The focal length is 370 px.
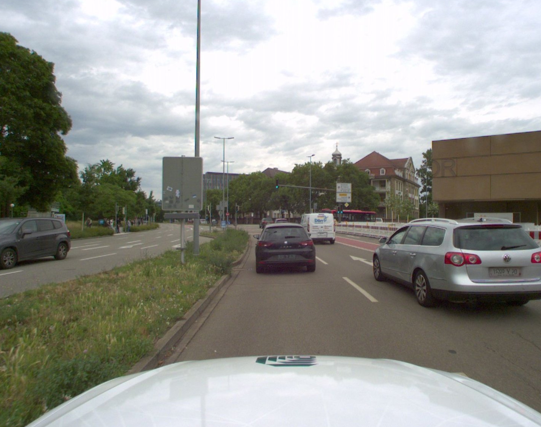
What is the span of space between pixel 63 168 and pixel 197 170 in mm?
30147

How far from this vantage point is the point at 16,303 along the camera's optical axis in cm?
496

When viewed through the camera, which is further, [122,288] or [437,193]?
[437,193]

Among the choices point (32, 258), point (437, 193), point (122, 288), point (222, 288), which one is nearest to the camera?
point (122, 288)

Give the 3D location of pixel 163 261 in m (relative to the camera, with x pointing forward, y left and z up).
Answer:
(10.93, 3.15, -1.42)

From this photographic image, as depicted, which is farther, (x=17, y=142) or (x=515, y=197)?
(x=17, y=142)

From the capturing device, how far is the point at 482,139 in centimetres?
2660

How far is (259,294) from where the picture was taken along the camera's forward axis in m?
7.21

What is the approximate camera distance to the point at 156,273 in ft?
28.5

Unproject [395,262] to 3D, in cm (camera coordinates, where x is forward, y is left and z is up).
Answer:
(749, -258, -100)

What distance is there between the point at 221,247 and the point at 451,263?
41.8 ft

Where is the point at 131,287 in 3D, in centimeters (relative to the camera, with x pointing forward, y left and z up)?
(706, 264, -140)

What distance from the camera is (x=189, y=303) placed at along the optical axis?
5870 millimetres

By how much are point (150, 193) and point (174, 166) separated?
56662mm

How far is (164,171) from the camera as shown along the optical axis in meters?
11.3

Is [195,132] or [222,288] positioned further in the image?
[195,132]

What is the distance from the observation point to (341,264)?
39.2 ft

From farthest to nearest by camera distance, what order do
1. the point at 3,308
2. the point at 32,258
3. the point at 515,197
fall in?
1. the point at 515,197
2. the point at 32,258
3. the point at 3,308

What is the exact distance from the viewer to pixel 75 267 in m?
11.5

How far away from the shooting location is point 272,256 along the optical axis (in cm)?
968

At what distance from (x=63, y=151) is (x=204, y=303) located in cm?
3612

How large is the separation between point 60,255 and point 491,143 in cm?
2774

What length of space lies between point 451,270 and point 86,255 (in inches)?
607
